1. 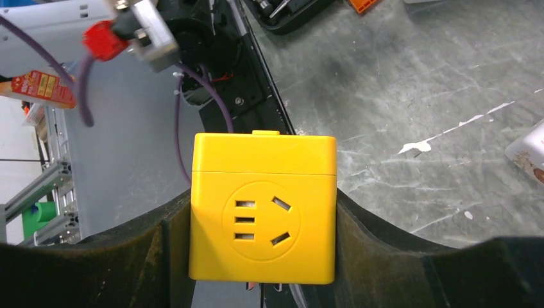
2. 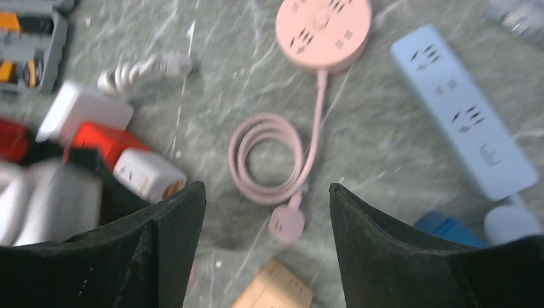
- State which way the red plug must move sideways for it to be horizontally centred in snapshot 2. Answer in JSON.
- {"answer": "right"}
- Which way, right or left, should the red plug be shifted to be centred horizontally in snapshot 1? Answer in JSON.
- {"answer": "right"}
